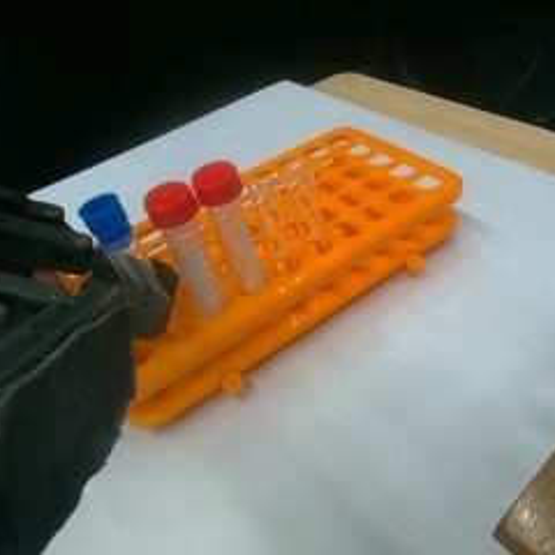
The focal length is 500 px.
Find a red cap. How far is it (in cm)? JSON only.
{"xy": [216, 181], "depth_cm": 21.4}
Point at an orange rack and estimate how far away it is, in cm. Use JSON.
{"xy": [387, 190], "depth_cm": 31.9}
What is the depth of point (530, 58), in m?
1.405
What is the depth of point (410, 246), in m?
0.320
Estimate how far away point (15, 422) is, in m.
0.057
